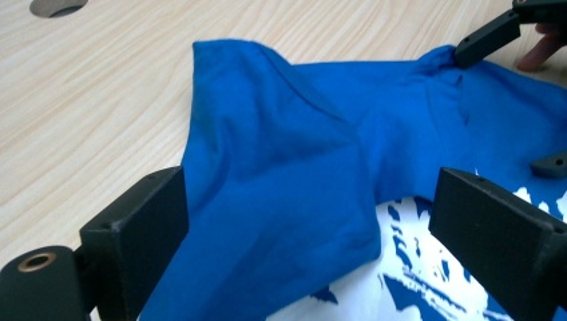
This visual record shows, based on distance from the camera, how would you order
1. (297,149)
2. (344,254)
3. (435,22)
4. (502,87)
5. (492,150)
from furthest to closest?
1. (435,22)
2. (502,87)
3. (492,150)
4. (297,149)
5. (344,254)

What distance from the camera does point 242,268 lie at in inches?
5.40

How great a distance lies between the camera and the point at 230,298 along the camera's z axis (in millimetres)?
133

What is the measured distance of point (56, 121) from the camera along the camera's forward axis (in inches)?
7.57

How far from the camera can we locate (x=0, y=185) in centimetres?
16.7

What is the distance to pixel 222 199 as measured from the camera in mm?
154

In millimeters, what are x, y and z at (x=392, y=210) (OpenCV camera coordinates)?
(60, 27, 159)

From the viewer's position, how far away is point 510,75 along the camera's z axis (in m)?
0.21

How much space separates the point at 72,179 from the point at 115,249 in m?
0.14

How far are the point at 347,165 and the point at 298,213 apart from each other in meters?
0.04

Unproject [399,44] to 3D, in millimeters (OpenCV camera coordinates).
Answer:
(94, -94, 235)

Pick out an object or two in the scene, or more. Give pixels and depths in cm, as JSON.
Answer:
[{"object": "shirt", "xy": [288, 153], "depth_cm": 15.6}]

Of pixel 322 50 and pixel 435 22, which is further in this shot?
pixel 435 22

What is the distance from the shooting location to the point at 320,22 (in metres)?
0.25

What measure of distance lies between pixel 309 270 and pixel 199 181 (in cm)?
7.4

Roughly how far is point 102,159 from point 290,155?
0.383ft

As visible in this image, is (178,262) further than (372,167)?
No

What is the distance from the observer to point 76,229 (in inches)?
6.07
